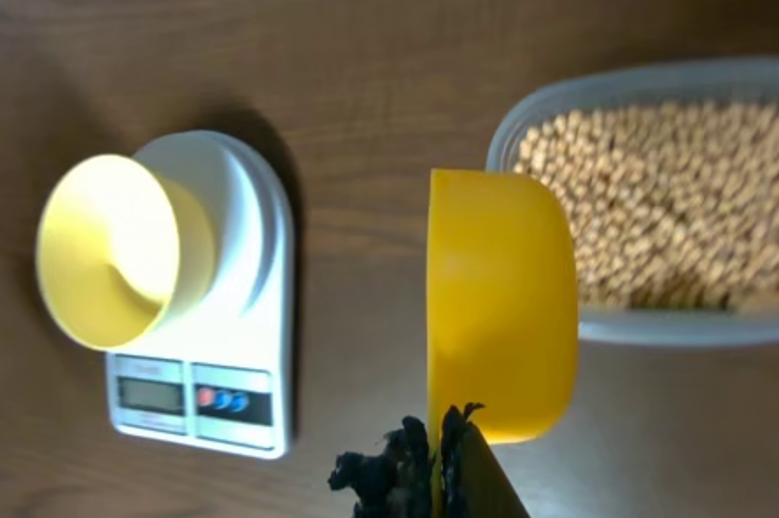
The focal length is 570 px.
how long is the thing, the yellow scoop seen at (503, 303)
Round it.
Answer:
5 cm
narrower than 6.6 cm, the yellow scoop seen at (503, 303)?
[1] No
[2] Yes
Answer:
2
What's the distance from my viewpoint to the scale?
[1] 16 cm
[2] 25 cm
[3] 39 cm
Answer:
3
